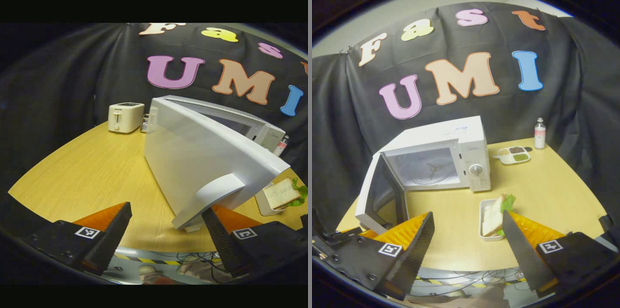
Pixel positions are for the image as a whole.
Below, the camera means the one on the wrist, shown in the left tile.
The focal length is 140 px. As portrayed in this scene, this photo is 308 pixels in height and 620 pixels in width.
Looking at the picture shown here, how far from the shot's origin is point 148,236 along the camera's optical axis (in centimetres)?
21.0

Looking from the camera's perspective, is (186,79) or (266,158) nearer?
(266,158)

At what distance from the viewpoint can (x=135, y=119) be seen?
63.3 centimetres

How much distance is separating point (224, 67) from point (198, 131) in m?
0.662

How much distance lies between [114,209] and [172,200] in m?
0.161

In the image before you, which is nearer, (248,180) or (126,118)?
(248,180)

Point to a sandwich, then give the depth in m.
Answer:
[282,193], 0.220 m

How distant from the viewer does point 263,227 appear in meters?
0.060

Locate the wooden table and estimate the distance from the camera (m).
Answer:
(91, 175), 0.352 m

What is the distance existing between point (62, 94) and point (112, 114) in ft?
1.024

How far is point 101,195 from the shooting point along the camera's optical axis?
0.962 ft

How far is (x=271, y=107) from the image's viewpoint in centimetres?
52.1

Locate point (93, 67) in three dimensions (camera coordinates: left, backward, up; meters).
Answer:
(0.369, -0.588, 0.567)

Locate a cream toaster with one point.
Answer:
(126, 116)

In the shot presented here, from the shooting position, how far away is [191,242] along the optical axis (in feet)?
0.645

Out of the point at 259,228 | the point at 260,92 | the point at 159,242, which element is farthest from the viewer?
the point at 260,92

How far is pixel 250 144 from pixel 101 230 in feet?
0.505

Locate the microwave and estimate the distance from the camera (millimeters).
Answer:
(266, 132), 281 millimeters

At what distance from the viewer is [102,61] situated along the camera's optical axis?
0.596 meters

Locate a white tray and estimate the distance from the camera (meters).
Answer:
(263,206), 0.237 meters

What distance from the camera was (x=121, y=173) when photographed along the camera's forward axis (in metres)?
0.378

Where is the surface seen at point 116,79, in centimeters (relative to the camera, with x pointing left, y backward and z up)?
(23.0, -67.6, 49.4)
